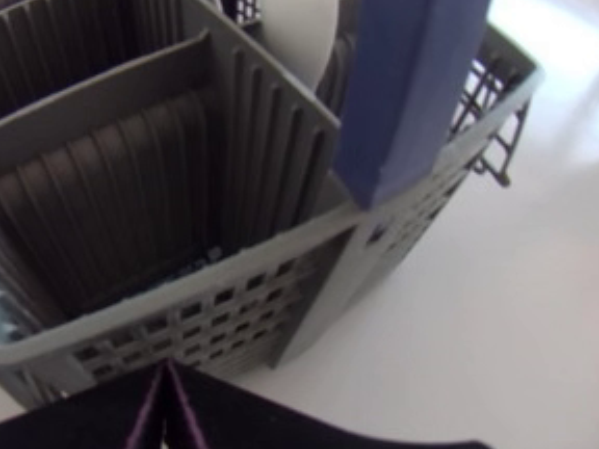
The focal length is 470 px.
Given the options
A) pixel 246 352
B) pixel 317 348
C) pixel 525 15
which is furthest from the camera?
pixel 525 15

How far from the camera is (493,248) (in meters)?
0.232

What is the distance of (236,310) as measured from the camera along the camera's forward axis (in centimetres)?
10.4

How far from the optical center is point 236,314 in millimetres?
108

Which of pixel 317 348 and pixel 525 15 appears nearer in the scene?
pixel 317 348

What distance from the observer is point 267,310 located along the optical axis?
120 millimetres

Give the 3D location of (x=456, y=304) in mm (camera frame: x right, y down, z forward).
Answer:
(75, 35, 211)

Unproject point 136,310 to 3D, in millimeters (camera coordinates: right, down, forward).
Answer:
(-28, 15, 76)

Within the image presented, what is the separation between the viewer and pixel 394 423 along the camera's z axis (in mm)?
178

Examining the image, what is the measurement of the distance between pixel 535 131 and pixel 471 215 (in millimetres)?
103

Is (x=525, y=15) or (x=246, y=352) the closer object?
(x=246, y=352)

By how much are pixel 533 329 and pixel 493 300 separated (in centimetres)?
2.7

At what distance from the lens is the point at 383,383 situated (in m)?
0.186

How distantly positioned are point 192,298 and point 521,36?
0.391 m

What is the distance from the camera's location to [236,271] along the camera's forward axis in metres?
0.087

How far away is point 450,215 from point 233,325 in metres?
0.159

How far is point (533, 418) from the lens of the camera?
18.9 cm

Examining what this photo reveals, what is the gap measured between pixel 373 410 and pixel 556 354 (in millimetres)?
106

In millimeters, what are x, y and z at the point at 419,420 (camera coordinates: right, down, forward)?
(54, 78, 181)

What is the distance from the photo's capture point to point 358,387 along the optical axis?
18.4 centimetres

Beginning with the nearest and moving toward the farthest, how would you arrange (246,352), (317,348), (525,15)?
1. (246,352)
2. (317,348)
3. (525,15)

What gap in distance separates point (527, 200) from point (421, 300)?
103 millimetres
